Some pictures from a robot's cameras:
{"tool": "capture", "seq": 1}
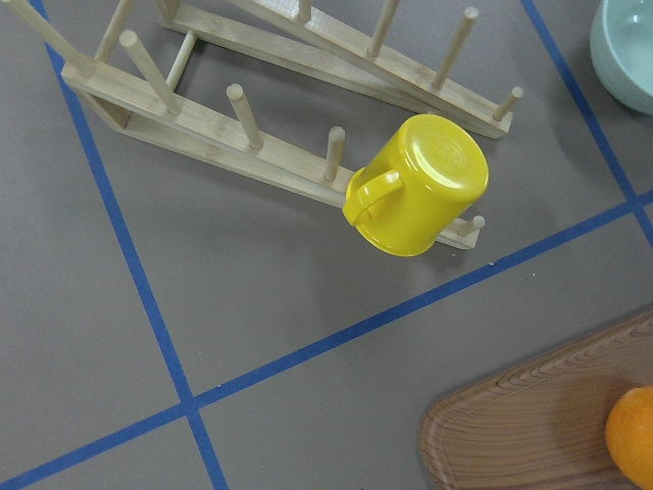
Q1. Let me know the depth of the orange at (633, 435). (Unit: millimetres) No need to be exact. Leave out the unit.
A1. 318

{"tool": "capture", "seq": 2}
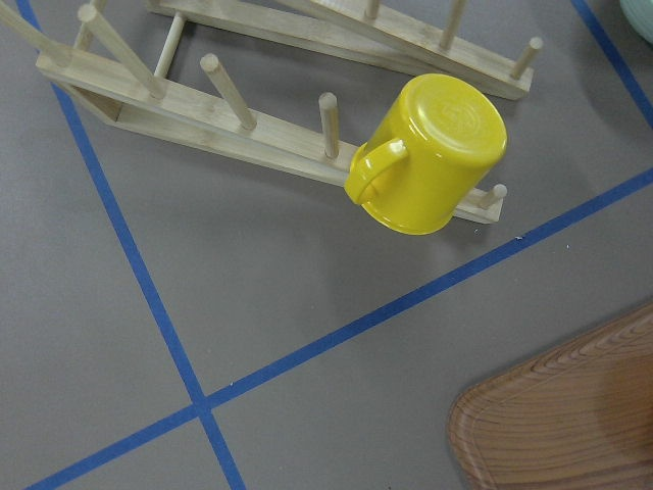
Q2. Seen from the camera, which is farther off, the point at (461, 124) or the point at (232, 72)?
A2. point at (232, 72)

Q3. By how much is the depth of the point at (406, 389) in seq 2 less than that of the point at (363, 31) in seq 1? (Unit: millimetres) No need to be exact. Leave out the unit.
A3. 72

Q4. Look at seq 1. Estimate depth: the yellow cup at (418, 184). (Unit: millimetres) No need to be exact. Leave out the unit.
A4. 278

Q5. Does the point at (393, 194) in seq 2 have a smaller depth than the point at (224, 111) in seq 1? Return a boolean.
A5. True

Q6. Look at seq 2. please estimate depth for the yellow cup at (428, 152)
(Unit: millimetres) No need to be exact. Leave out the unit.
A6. 246

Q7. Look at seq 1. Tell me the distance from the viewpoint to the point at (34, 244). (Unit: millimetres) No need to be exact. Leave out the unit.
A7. 378

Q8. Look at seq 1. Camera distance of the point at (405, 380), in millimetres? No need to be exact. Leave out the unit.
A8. 372

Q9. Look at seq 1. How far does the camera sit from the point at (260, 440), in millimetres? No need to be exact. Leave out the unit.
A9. 363

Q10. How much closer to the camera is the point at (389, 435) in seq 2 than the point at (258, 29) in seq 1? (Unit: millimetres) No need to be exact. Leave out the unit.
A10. 59

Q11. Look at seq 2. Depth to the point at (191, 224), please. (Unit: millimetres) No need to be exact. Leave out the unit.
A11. 364

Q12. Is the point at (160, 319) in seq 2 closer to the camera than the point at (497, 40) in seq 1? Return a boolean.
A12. True

